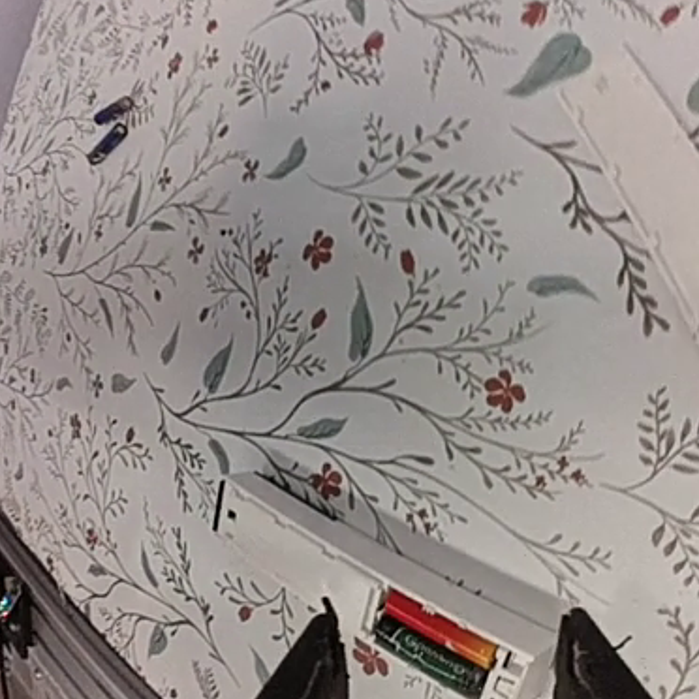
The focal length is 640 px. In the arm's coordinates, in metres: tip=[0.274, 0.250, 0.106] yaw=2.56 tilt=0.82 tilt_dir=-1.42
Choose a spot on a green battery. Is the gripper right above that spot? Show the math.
Green battery: at (395, 637)
Where the gripper would land: (650, 517)
Offset right in the image ~ -0.079 m
Offset up in the image ~ -0.044 m
Image right, in the arm's axes = (cos(yaw), sin(yaw)) = (cos(2.56), sin(2.56)) = (-0.836, 0.549)
Image up, in the arm's axes = (-sin(yaw), cos(yaw)) = (-0.549, -0.836)
Move = offset right * image right + offset up * image up = -0.079 * (-0.836, 0.549) + (-0.044) * (-0.549, -0.836) = (0.090, -0.007) m
Target = tip + move = (0.274, 0.250) + (0.090, -0.007) = (0.364, 0.243) m
Distance to move = sqrt(0.090**2 + (-0.007)**2) = 0.090 m
Lined up (within 0.02 m)? 0.090 >= 0.02, so no
